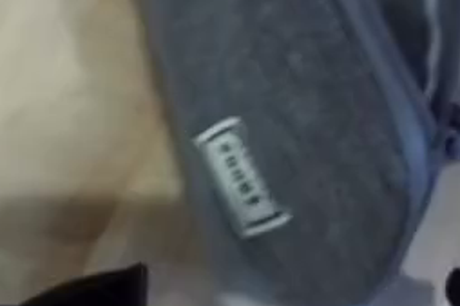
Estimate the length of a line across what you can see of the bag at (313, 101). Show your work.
Real size ≈ 8.9 cm
Edges: (169, 115), (454, 88)
Size in the image = sqrt((454 - 169)^2 + (115 - 88)^2) = 286 px
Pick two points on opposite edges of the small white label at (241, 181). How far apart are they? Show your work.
Real size ≈ 3.7 cm
Edges: (213, 127), (267, 230)
Size in the image = sqrt((267 - 213)^2 + (230 - 127)^2) = 116 px
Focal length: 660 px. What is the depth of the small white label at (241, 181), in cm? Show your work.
Distance = focal length * real size / size in the image = 660 * 3.7 / 116 = 21.1 cm
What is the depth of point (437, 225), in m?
0.268
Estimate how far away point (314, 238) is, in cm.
19.9
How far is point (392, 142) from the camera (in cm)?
16.4
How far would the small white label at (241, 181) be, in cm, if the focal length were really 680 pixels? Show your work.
Distance = focal length * real size / size in the image = 680 * 3.7 / 116 = 21.7 cm
